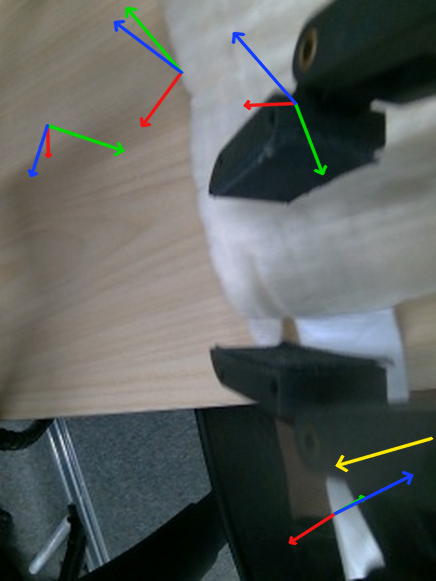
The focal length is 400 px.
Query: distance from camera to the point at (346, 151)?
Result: 2.8 inches
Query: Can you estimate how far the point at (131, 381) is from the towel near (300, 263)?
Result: 3.4 inches
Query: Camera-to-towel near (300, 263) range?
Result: 5.0 inches
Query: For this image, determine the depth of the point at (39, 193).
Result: 6.7 inches
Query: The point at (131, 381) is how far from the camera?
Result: 6.4 inches
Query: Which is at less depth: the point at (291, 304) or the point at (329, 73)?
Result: The point at (329, 73)
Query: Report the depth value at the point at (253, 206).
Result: 5.2 inches
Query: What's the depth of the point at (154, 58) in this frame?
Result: 5.4 inches
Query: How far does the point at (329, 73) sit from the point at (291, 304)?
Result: 3.1 inches
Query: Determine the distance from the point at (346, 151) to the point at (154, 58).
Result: 3.8 inches
